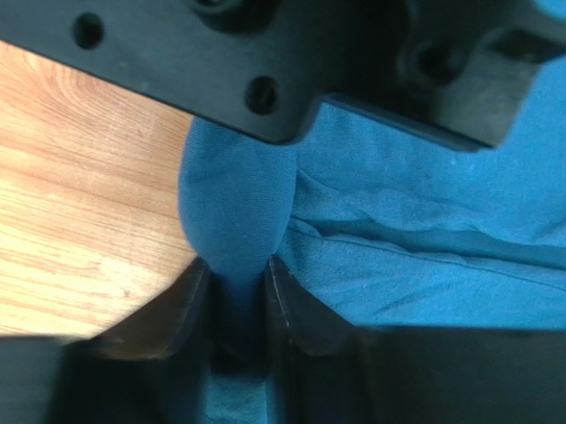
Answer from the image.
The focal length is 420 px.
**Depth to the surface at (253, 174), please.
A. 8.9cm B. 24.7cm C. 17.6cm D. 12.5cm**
D

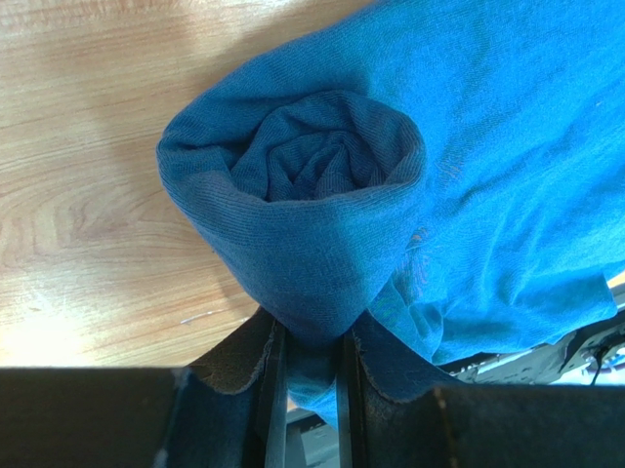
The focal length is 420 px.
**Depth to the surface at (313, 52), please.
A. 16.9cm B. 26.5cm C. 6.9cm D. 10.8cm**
D

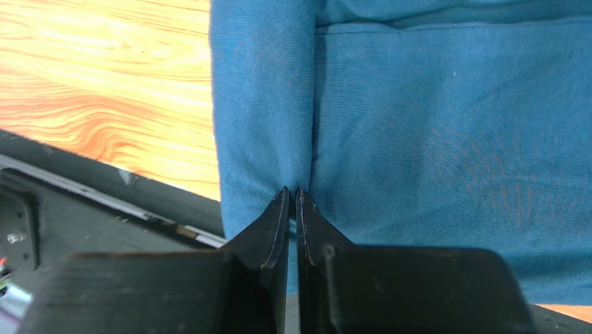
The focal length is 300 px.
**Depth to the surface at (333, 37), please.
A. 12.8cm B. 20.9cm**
A

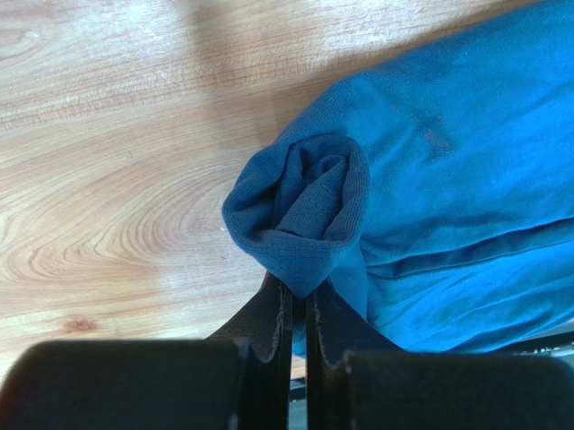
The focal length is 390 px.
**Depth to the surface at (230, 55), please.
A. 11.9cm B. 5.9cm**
A

